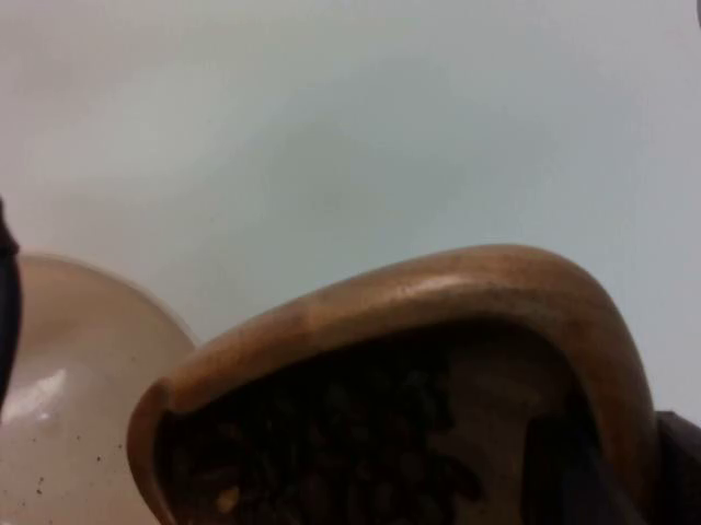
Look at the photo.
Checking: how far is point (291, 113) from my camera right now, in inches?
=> Approx. 15.5 inches
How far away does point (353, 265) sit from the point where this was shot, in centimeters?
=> Approx. 39.6 centimeters
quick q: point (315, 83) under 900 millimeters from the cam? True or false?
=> True
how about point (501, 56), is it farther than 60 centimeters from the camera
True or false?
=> False
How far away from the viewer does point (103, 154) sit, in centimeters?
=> Approx. 36.0 centimeters
